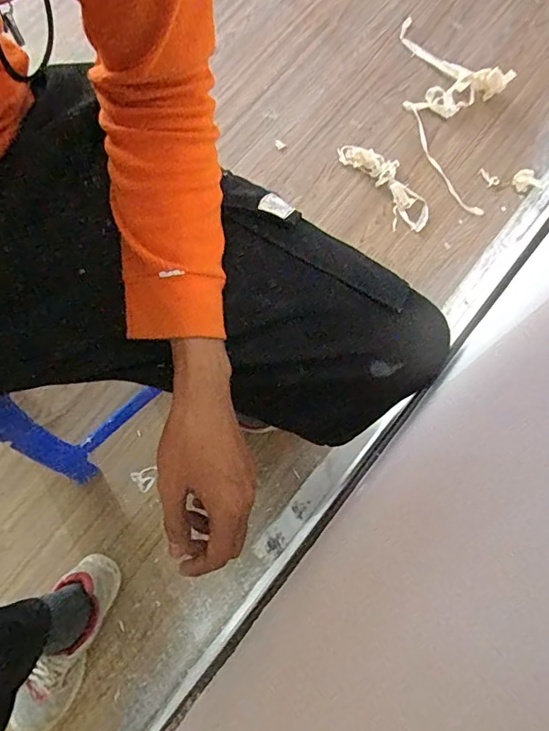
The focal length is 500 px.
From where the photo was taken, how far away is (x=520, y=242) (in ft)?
3.439

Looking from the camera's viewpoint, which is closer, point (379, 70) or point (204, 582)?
point (204, 582)

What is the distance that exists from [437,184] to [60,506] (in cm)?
101.1

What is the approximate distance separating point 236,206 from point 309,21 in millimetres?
1038

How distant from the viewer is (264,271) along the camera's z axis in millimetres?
456

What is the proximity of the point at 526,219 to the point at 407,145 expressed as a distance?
0.993 feet

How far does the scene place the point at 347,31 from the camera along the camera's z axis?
3.982 ft

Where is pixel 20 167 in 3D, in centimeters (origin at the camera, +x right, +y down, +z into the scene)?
(-23.0, -17.9, 45.4)

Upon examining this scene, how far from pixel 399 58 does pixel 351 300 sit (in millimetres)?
1017

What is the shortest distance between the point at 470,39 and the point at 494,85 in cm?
16.0

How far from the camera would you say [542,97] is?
111.4 centimetres

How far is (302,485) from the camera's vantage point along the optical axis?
0.958 meters

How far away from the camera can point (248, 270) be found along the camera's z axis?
0.464 m

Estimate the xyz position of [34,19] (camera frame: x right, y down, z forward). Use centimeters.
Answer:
(-30.5, -44.0, 63.9)

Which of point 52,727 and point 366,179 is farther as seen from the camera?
point 366,179

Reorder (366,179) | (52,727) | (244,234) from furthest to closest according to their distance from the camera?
(366,179)
(52,727)
(244,234)

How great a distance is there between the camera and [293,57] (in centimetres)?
118.1

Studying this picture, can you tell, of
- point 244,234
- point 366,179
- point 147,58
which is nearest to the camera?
point 147,58

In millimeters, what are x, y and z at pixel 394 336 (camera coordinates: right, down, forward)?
(106, -26, 443)

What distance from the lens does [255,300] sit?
476 millimetres

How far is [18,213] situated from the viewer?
0.460m

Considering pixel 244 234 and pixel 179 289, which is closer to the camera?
pixel 179 289

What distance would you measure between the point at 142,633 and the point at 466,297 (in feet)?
2.916
